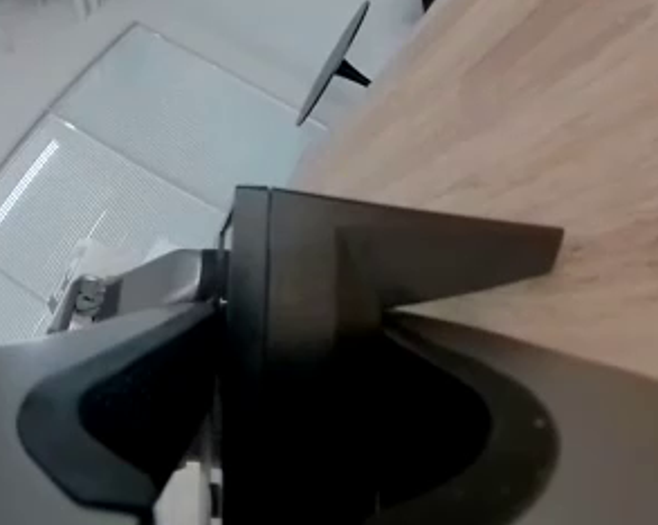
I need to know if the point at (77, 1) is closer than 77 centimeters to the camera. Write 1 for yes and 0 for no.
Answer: 0
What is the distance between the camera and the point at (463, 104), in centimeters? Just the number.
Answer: 21.0
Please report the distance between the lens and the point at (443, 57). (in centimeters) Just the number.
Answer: 26.1
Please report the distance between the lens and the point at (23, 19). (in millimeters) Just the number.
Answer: 1540
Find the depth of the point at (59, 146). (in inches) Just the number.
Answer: 69.8
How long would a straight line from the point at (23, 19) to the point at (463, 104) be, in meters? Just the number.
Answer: 3.285
